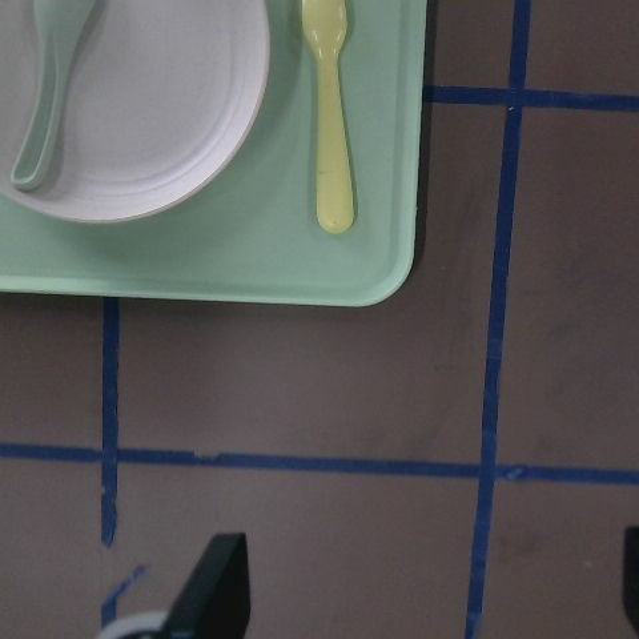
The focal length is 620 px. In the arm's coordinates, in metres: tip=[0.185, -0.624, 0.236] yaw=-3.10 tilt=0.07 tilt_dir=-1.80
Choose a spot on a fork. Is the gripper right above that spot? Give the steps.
Fork: pixel (330, 120)
Spot straight below the gripper: (402, 398)
Error right in the picture ≈ -0.040 m
Error up in the picture ≈ 0.171 m
Picture right, in the arm's axes = (cos(yaw), sin(yaw)) = (cos(-3.10), sin(-3.10)) = (-0.999, -0.042)
Picture up, in the arm's axes = (-sin(yaw), cos(yaw)) = (0.042, -0.999)
Move = error right * picture right + error up * picture up = -0.040 * (-0.999, -0.042) + 0.171 * (0.042, -0.999) = (0.047, -0.169) m
Goal = tip + move = (0.185, -0.624) + (0.047, -0.169) = (0.232, -0.793) m
Length of the move = sqrt(0.047^2 + (-0.169)^2) = 0.175 m
Lined up (within 0.02 m)? 0.175 >= 0.02, so no
